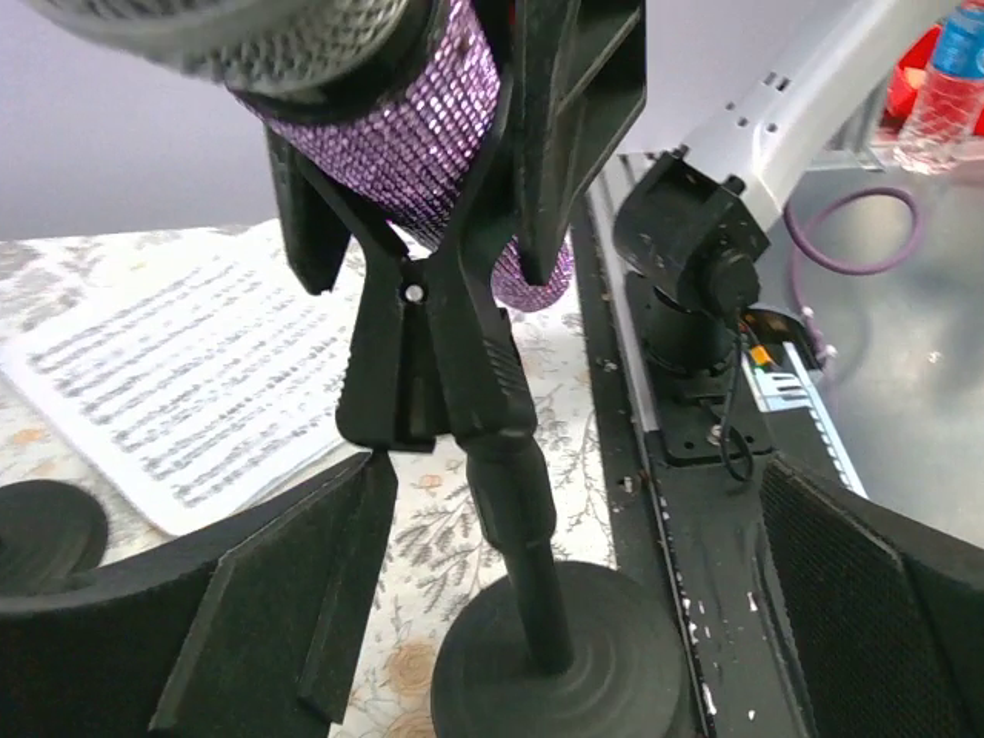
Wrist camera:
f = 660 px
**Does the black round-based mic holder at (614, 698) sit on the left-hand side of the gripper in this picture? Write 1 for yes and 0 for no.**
0

